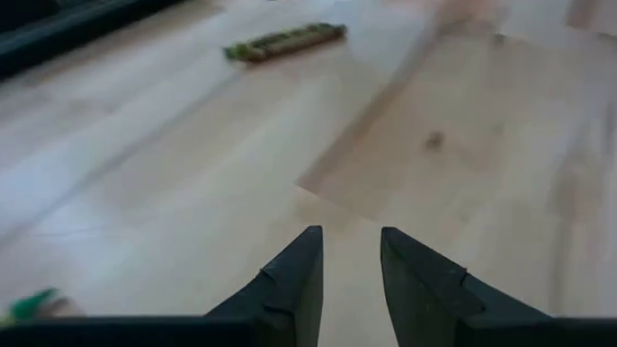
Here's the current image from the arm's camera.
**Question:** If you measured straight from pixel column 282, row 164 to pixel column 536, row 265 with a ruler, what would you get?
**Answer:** 12.3 cm.

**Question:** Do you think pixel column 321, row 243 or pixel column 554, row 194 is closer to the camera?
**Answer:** Pixel column 321, row 243.

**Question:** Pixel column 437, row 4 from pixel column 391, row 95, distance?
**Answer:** 16.2 cm.

